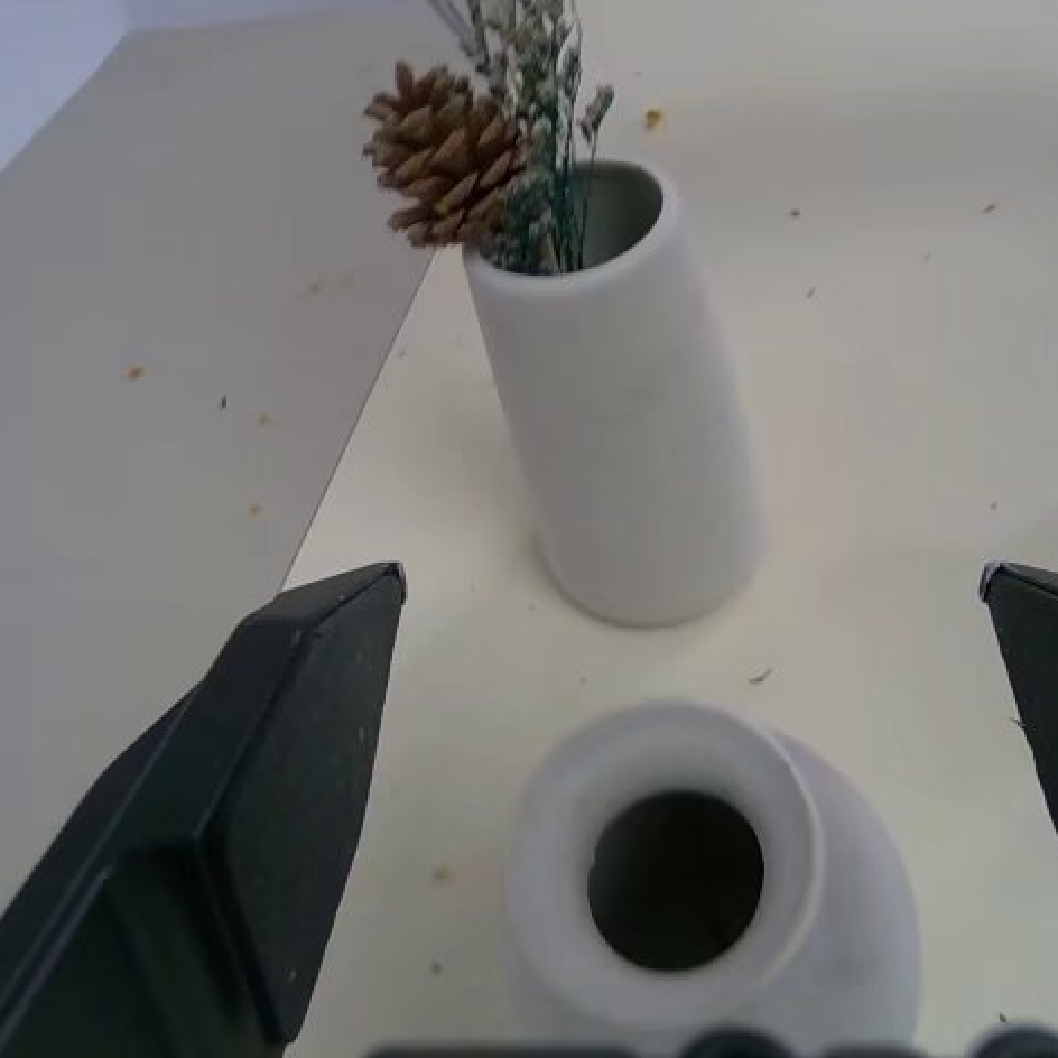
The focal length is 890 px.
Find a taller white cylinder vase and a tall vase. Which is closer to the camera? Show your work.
Taller white cylinder vase: at (613, 373), depth ~ 20.8 cm
Tall vase: at (767, 861), depth ~ 12.3 cm
Comparison: 12.3 < 20.8
Closer: tall vase
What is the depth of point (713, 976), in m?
0.12
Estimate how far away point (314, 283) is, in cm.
45.1
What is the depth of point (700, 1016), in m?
0.11
